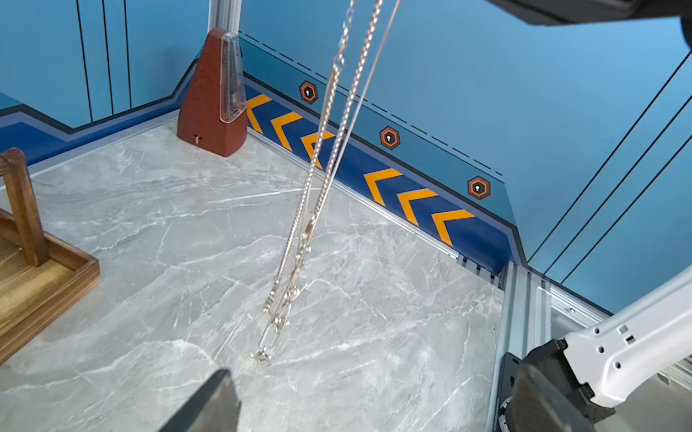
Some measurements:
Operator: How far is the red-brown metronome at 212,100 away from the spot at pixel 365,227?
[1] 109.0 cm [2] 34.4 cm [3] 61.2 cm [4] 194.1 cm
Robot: [2]
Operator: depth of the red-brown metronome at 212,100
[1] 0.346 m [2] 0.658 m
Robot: [2]
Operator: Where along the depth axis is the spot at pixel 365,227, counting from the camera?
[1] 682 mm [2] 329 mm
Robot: [1]
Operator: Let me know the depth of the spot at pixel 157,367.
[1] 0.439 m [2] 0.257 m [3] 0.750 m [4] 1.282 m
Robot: [1]
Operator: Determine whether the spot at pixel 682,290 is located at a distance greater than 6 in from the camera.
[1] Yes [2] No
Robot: [1]
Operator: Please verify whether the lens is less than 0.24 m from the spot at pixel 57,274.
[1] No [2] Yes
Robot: [1]
